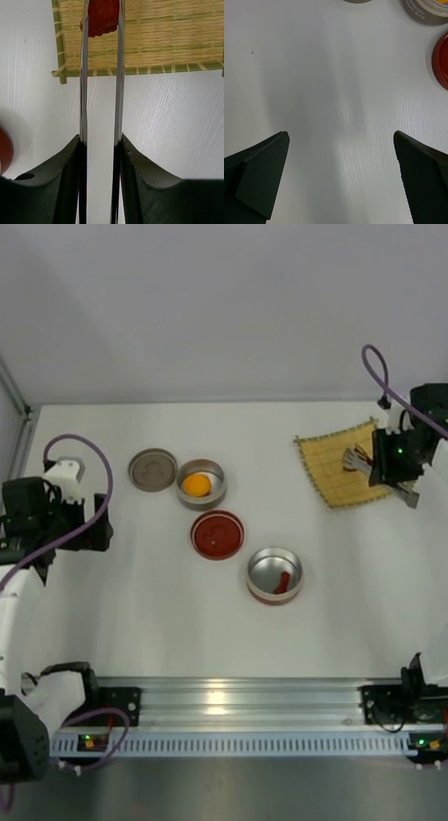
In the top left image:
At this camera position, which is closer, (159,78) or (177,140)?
(159,78)

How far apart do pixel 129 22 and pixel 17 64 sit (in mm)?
169

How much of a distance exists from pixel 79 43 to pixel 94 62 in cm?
3.1

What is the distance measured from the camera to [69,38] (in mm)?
247

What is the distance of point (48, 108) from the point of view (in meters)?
0.295

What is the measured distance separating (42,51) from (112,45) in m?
0.099

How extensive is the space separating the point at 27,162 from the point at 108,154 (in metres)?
0.145

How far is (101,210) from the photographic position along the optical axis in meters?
0.347

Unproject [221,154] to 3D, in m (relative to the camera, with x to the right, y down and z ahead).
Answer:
(0.158, 0.062, 0.285)

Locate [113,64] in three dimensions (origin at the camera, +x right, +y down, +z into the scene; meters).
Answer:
(0.001, -0.062, 0.253)

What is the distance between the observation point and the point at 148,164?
0.299 feet

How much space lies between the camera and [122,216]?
0.344 m

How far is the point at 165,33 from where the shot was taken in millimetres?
237

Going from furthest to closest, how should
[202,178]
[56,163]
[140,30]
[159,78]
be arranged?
1. [202,178]
2. [159,78]
3. [140,30]
4. [56,163]

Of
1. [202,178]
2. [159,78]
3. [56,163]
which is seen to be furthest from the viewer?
[202,178]

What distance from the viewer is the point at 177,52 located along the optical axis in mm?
240

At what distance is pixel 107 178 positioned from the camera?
1.059 feet

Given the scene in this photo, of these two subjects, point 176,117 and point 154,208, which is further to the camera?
point 176,117

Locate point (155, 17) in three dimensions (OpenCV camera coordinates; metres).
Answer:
(0.053, -0.113, 0.234)

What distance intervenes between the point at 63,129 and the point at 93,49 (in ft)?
0.428

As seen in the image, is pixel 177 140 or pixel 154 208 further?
pixel 177 140

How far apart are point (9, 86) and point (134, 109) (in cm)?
19.1

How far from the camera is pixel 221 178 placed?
1.015 ft
